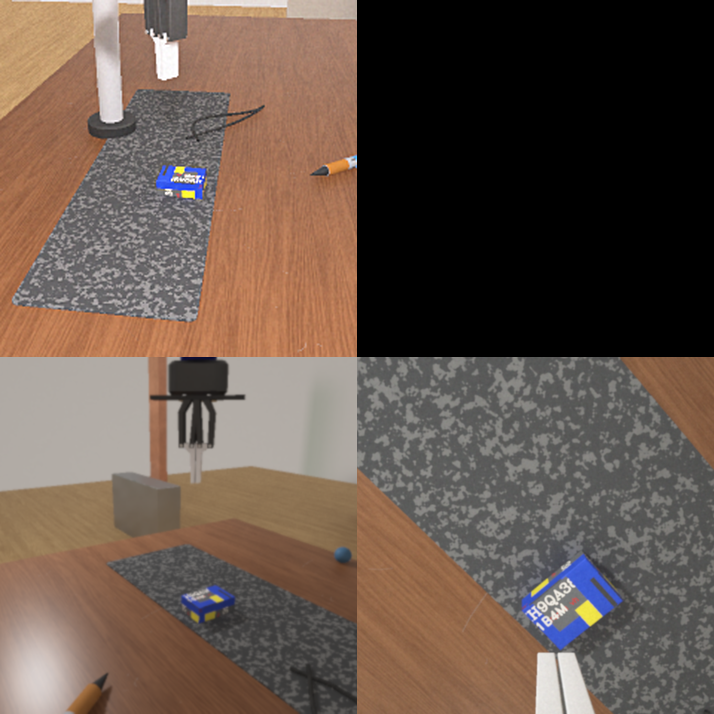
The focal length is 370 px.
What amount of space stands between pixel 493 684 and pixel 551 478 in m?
0.20

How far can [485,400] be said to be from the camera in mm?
290

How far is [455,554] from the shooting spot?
31.7cm

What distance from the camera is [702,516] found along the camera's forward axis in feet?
1.03

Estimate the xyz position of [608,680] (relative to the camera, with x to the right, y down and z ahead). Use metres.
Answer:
(0.067, 0.134, 0.347)

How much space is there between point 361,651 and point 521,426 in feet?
0.81

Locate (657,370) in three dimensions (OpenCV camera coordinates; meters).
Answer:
(0.093, -0.127, 0.291)

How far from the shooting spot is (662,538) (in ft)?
1.04

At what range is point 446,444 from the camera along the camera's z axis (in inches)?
11.68

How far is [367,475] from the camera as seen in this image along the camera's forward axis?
300 millimetres

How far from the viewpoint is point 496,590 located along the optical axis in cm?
32.5

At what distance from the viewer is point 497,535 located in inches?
12.36

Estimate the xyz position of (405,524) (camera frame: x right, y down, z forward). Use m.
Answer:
(-0.110, -0.009, 0.312)

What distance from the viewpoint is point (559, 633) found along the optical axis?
1.009 feet

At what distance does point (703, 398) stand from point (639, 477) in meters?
0.08
